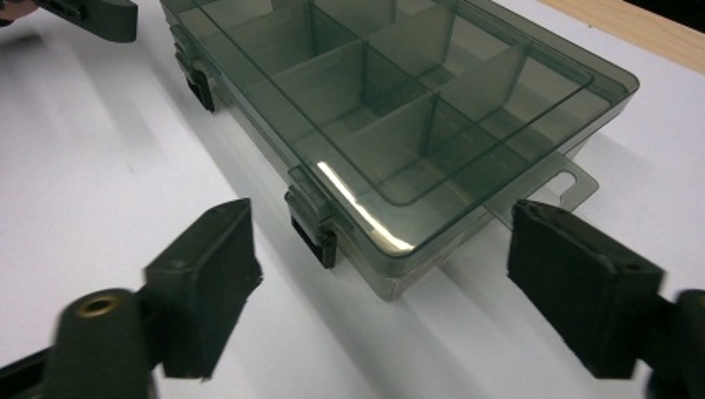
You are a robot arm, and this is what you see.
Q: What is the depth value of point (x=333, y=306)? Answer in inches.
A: 5.6 in
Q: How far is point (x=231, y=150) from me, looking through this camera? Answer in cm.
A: 19.1 cm
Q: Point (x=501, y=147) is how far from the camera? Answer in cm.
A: 12.7 cm
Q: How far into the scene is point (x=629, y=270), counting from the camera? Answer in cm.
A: 6.3 cm
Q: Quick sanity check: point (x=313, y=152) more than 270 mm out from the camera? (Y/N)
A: N
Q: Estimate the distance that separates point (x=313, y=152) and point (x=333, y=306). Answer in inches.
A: 2.4 in
